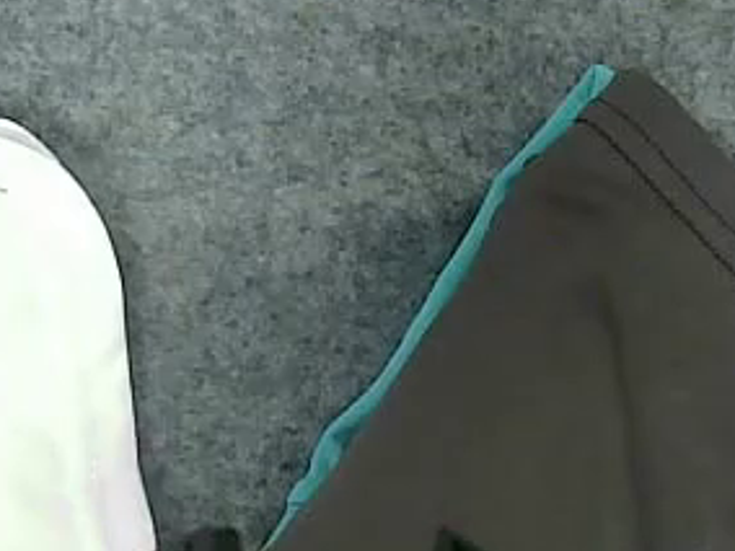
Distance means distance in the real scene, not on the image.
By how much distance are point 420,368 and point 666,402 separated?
0.06 metres

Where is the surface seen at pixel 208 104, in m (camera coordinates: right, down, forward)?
(-0.042, -0.044, 0.309)

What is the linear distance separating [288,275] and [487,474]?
74 mm

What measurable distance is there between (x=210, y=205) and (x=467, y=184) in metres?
0.07

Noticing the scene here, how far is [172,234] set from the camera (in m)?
0.30

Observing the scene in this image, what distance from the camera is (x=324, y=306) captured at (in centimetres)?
30.9

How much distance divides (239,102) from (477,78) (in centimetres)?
6.7

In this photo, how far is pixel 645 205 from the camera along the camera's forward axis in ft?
0.99

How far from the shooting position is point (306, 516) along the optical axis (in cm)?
28.0

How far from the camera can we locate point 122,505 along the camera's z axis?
0.953 ft

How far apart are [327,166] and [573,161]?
64mm

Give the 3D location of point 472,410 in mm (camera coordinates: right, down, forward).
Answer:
(26, 33, 286)

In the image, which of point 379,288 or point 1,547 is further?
point 379,288

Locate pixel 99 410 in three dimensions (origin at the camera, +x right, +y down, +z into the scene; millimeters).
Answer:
(-68, 34, 292)

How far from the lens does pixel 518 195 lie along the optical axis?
296 millimetres

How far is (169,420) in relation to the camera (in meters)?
0.30

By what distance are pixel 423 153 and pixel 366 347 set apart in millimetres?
55

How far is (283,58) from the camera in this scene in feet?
1.03

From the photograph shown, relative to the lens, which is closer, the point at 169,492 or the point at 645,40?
the point at 169,492

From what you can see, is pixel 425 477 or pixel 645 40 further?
pixel 645 40

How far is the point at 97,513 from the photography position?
28.9 centimetres
